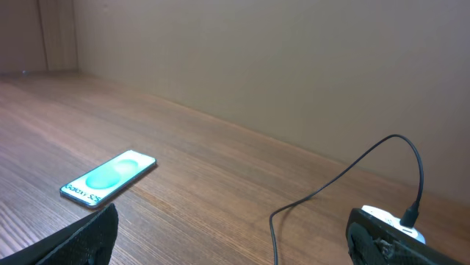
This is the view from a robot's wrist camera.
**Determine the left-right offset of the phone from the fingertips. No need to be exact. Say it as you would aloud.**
twenty-one centimetres to the left

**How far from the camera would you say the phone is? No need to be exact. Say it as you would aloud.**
thirty-five centimetres

